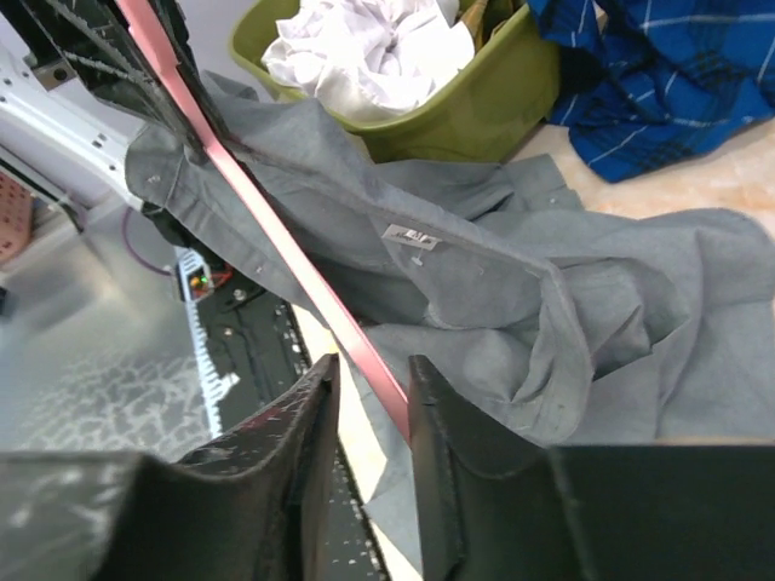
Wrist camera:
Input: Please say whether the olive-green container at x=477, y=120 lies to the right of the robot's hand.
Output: yep
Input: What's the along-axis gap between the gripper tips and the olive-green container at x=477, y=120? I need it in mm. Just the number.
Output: 341
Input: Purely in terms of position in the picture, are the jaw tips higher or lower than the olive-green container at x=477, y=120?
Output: lower
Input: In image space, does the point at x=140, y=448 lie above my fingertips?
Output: nope
